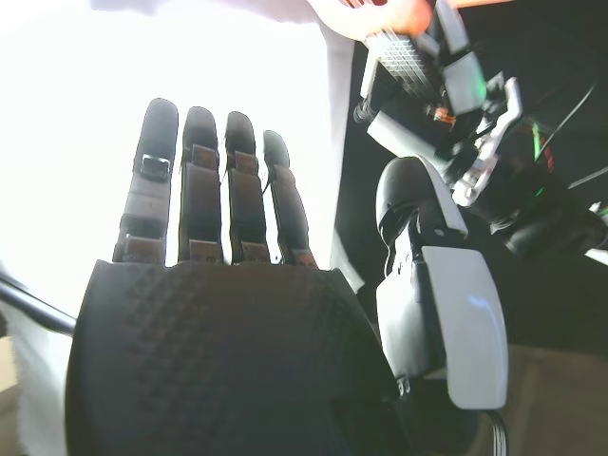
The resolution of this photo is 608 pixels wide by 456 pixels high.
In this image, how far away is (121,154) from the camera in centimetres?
36.1

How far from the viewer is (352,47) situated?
19.73 inches
